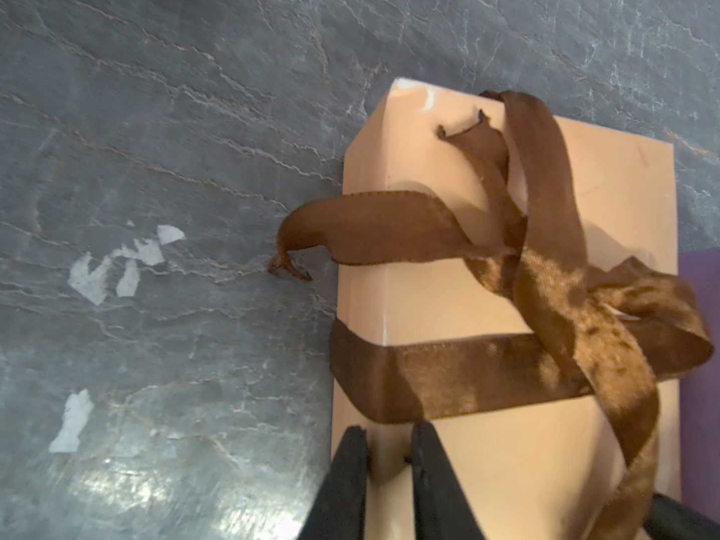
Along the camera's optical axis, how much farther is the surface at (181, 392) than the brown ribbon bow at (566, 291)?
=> 3.8cm behind.
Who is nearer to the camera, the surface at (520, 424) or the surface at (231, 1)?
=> The surface at (520, 424) is the nearer one.
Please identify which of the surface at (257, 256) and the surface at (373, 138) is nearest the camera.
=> That's the surface at (373, 138).
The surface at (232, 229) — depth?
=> Depth: 14.2cm.
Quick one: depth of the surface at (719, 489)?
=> Close to 13.0cm.
